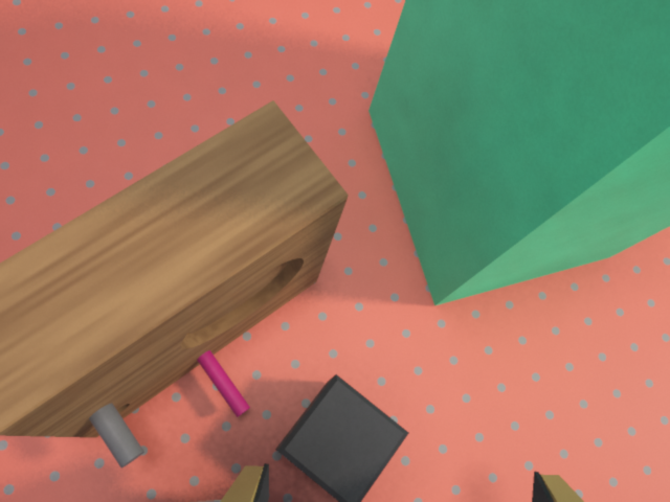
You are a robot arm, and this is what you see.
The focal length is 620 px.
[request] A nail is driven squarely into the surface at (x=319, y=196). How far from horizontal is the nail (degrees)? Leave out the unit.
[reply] 90
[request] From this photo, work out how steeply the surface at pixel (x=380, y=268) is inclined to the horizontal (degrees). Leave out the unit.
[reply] 0
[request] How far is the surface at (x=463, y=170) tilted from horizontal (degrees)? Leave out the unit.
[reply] 90
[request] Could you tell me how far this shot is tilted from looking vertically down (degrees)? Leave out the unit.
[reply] 18
